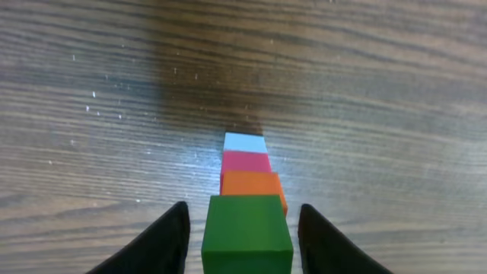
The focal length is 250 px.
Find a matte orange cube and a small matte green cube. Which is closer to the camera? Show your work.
Matte orange cube: pixel (244, 183), depth: about 10.8 cm
Small matte green cube: pixel (247, 244), depth: about 7.0 cm
Depths: 7.0 < 10.8
Closer: small matte green cube
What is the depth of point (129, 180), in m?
0.178
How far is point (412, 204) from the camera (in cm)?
18.9
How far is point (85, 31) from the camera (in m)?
0.143
